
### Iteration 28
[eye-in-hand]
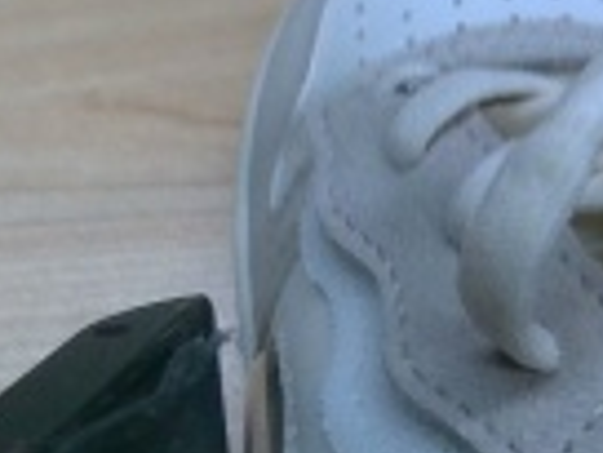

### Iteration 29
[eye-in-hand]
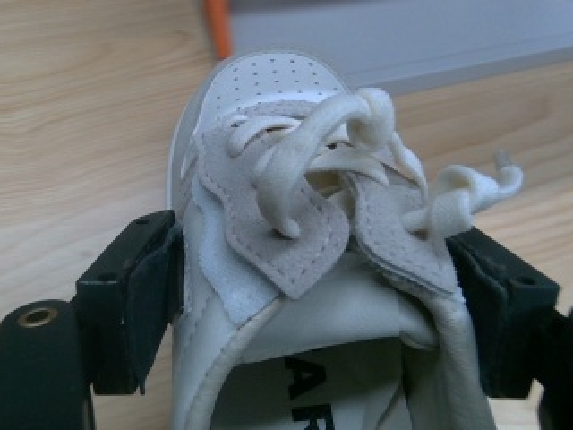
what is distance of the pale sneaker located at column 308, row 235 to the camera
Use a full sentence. From where the picture was taken, the pale sneaker located at column 308, row 235 is about 68 mm away.
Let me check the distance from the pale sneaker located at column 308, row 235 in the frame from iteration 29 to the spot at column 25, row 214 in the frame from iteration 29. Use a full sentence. A string stretched from the pale sneaker located at column 308, row 235 in the frame from iteration 29 to the spot at column 25, row 214 in the frame from iteration 29 would measure 145 mm.
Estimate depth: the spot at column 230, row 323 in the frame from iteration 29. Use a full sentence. The estimated depth of the spot at column 230, row 323 in the frame from iteration 29 from the camera is 63 mm.
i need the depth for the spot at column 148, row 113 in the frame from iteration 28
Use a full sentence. The range from the camera to the spot at column 148, row 113 in the frame from iteration 28 is 166 mm.
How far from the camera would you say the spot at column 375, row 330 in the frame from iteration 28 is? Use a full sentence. Looking through the camera, the spot at column 375, row 330 in the frame from iteration 28 is about 84 mm away.
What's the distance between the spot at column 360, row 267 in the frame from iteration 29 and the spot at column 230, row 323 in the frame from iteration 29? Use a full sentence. The 3D distance between the spot at column 360, row 267 in the frame from iteration 29 and the spot at column 230, row 323 in the frame from iteration 29 comes to 25 mm.
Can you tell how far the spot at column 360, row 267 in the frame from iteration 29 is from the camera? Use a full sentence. The range from the camera to the spot at column 360, row 267 in the frame from iteration 29 is 71 mm.
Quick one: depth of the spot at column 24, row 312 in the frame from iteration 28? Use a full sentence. The distance between the camera and the spot at column 24, row 312 in the frame from iteration 28 comes out to 153 mm.
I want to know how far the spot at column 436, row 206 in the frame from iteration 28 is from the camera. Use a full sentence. The depth of the spot at column 436, row 206 in the frame from iteration 28 is 84 mm.
